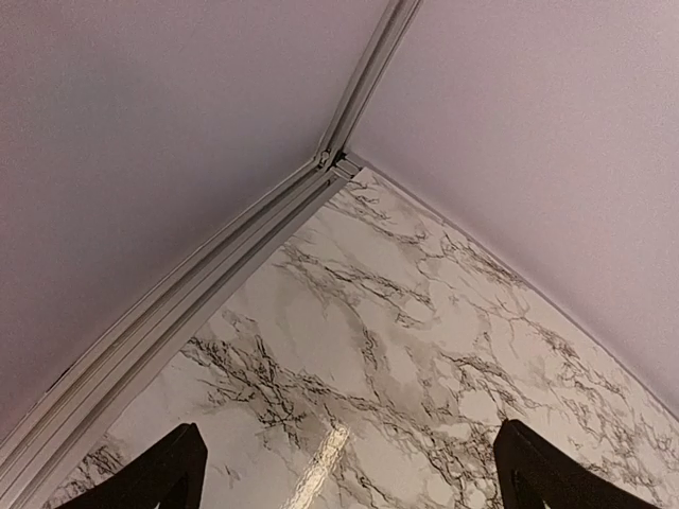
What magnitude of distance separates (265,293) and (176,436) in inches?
9.63

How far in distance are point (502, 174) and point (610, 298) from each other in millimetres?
285

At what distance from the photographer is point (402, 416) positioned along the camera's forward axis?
0.299 metres

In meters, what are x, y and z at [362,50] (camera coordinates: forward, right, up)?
(0.411, 0.021, 0.275)

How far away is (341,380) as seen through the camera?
0.299 metres

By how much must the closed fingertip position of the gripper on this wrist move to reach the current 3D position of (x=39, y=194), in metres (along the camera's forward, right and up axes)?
(0.036, -0.151, 0.086)

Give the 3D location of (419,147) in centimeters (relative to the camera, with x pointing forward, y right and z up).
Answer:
(49.7, 10.7, 16.6)

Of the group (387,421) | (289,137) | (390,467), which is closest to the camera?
(390,467)

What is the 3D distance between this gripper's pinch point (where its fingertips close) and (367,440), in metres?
0.205

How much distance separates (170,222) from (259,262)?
99mm

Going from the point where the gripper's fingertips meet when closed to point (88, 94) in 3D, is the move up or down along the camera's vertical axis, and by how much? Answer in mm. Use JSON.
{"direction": "up", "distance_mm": 131}

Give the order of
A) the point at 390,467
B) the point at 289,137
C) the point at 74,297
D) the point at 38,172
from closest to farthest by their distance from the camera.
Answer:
the point at 38,172 → the point at 74,297 → the point at 390,467 → the point at 289,137

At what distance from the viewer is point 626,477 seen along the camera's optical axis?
1.139ft

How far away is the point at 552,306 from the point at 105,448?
58.6cm

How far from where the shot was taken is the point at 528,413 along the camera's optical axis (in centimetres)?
35.5

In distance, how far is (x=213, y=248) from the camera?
334 mm

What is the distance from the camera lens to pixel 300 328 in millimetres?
315

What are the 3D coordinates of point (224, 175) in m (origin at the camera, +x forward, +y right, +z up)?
(0.312, -0.113, 0.080)

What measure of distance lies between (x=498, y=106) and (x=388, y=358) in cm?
34.7

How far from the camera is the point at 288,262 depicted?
354 millimetres

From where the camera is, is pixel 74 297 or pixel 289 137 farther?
pixel 289 137

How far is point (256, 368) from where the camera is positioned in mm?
276

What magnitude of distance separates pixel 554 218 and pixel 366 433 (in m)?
0.399

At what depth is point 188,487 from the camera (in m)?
0.081

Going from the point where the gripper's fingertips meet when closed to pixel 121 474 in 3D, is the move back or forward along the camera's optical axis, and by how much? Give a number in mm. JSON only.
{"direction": "back", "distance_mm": 32}

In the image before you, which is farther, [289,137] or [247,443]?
[289,137]

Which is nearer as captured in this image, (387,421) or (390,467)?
(390,467)
